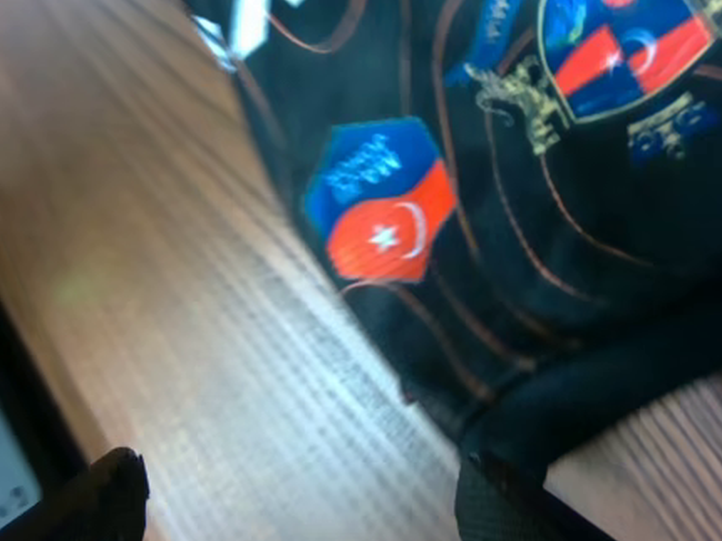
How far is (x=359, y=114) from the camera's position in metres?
0.136

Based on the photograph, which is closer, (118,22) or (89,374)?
(118,22)

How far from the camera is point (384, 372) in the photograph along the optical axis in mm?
171

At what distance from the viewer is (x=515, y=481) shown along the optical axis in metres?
0.080

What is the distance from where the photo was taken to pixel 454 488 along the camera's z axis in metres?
0.167

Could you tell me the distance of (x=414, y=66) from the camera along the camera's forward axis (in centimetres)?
12.9

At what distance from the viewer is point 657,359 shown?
106 mm

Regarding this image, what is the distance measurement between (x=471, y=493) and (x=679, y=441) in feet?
0.254

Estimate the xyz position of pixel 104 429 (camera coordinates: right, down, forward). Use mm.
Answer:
(-117, 73, 234)

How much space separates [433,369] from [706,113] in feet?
0.234

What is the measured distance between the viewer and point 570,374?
0.363ft

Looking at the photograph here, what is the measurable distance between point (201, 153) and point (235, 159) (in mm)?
15

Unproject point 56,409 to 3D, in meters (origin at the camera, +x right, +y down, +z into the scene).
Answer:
(-0.149, 0.068, 0.248)

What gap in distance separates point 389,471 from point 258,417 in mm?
52

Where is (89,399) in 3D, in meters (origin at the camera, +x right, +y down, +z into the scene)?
(-0.125, 0.059, 0.236)

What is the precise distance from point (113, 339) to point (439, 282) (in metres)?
0.160

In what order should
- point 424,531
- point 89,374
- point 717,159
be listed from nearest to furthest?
point 717,159, point 424,531, point 89,374

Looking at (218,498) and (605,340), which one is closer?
(605,340)

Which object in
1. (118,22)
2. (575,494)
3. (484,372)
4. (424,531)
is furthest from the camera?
(118,22)

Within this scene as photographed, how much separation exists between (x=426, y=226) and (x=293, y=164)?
0.043 m

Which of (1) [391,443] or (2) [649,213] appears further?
(1) [391,443]

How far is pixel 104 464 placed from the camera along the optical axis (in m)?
0.079

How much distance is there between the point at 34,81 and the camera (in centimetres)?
22.3
